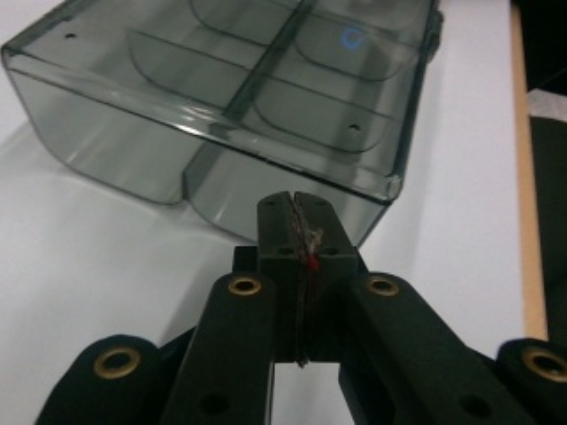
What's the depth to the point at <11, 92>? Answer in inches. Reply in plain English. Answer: From where the picture was taken, the point at <11, 92> is about 6.4 inches away.
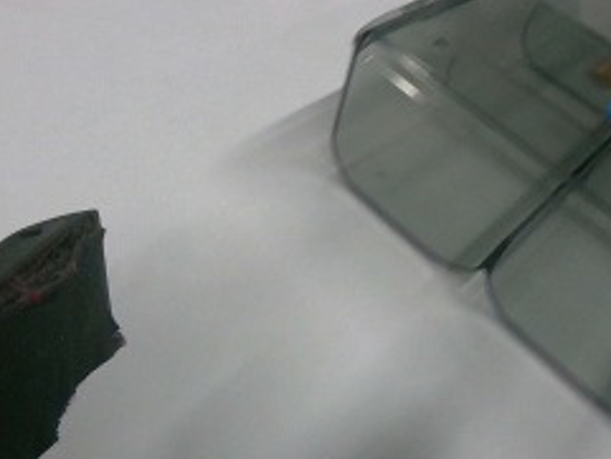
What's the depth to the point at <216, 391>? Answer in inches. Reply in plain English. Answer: From where the picture was taken, the point at <216, 391> is about 5.0 inches away.
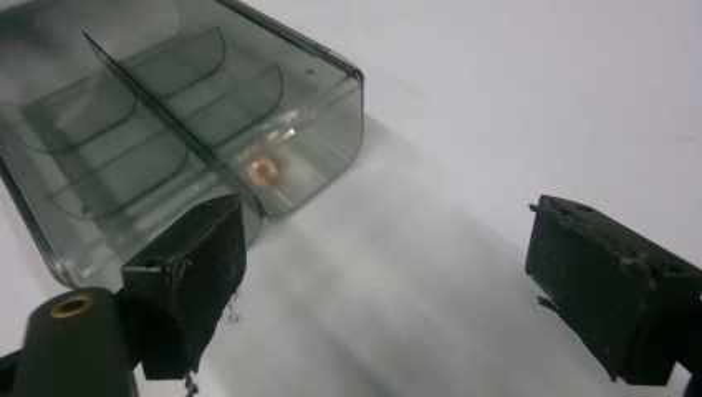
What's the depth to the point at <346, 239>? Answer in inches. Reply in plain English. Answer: From where the picture was taken, the point at <346, 239> is about 6.1 inches away.
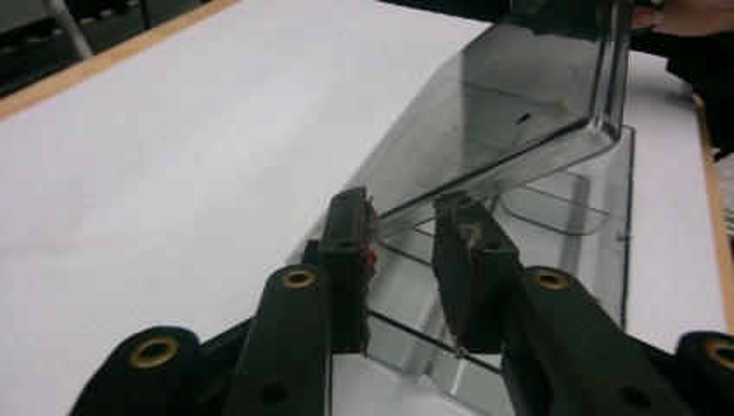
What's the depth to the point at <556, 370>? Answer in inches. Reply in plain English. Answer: From where the picture was taken, the point at <556, 370> is about 2.1 inches away.
